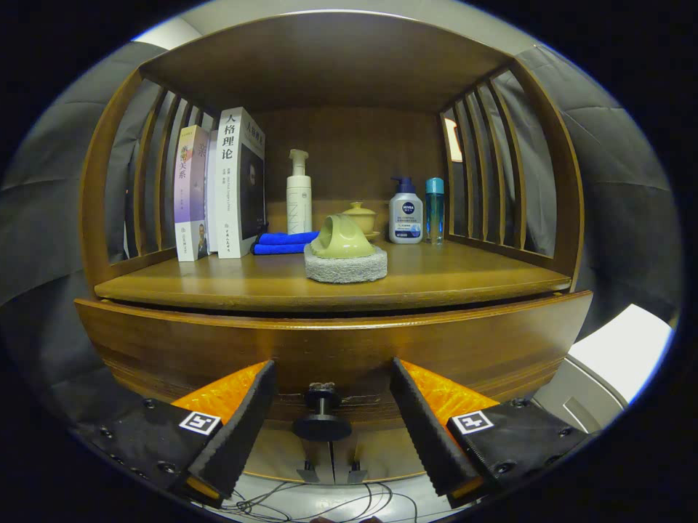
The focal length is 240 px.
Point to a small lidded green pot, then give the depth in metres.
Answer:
(361,215), 0.402 metres

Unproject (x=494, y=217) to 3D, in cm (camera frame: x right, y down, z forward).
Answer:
(24.1, -8.6, 33.6)

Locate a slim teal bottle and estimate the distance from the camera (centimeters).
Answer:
(435, 211), 41.8 centimeters

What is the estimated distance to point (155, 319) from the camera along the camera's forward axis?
0.12 m

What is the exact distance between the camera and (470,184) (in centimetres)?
39.7

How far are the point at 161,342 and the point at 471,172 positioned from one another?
0.54 meters

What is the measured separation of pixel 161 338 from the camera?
4.98 inches

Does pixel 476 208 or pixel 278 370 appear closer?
pixel 278 370

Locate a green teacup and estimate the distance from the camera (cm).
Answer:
(342, 237), 19.9 cm

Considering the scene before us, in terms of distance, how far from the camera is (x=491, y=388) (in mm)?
149

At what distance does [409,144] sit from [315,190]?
0.823 feet

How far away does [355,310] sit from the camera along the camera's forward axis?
16.1 centimetres

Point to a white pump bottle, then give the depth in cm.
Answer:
(299, 192), 37.9 cm

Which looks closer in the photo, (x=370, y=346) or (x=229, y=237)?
(x=370, y=346)

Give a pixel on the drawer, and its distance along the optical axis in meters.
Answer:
(332,352), 0.134 meters

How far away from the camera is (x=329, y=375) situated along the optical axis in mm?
136

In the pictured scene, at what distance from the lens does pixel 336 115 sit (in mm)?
449

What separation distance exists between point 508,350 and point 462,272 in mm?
103

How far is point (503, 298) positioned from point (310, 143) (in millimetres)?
489

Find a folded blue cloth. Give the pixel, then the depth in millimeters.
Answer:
(285, 240), 337 millimeters

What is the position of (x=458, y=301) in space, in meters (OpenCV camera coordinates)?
(0.084, 0.034, 0.166)

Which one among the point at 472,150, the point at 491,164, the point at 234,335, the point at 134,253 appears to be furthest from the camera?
the point at 472,150

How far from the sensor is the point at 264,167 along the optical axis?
0.43 meters
